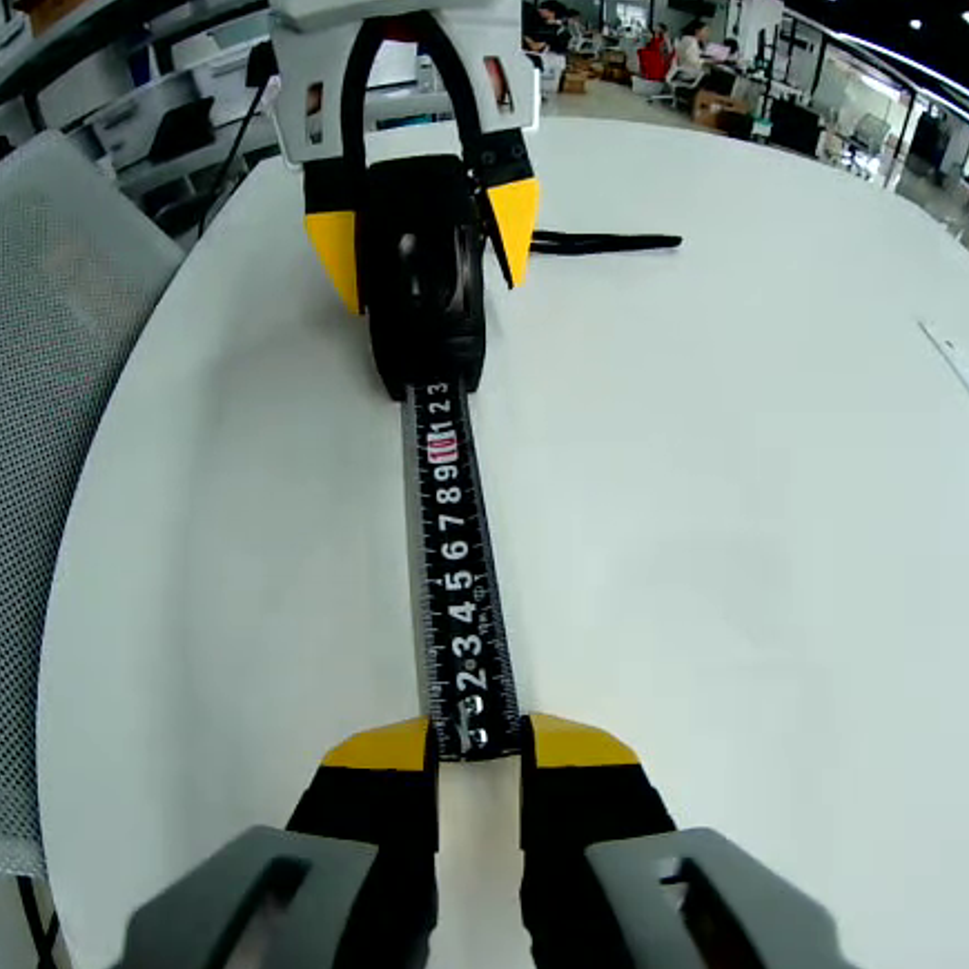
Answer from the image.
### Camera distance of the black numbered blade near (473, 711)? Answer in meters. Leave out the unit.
0.116

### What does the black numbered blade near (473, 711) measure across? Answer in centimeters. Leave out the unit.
2.2

